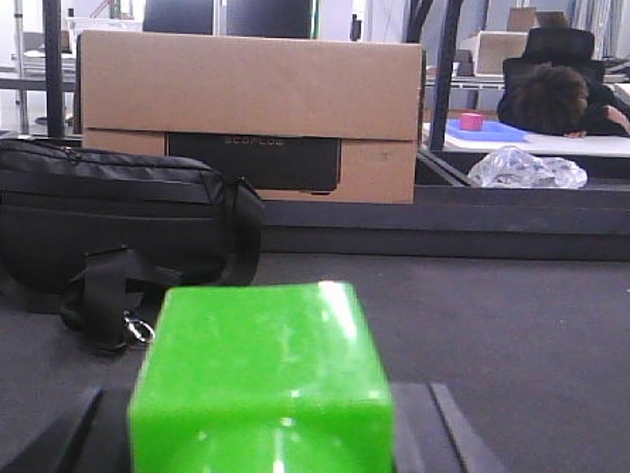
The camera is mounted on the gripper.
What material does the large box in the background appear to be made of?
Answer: Brown cardboard
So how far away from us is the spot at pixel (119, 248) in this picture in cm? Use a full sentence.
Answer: The camera's distance to the spot at pixel (119, 248) comes out to 68.3 cm.
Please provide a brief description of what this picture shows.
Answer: A bright green block is seen close to the camera above a dark surface, with a black bag, a large box and a cluttered workspace behind it.
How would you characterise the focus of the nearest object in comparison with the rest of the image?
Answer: Slightly soft and blurred
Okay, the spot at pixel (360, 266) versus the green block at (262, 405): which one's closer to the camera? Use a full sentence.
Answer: Out of the spot at pixel (360, 266) and the green block at (262, 405), closest to the camera is the green block at (262, 405).
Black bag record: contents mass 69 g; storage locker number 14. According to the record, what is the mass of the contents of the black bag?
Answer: 69 g
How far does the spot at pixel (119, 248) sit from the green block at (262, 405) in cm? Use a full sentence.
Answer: The distance from the green block at (262, 405) to the spot at pixel (119, 248) is 63.1 cm.
